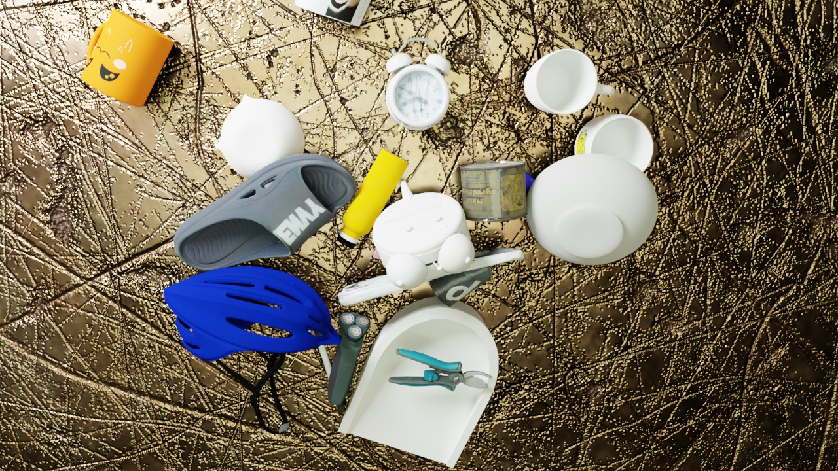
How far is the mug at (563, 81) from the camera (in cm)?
80.7
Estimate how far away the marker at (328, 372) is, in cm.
90.8
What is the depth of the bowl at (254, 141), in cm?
81.5
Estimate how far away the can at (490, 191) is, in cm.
82.9
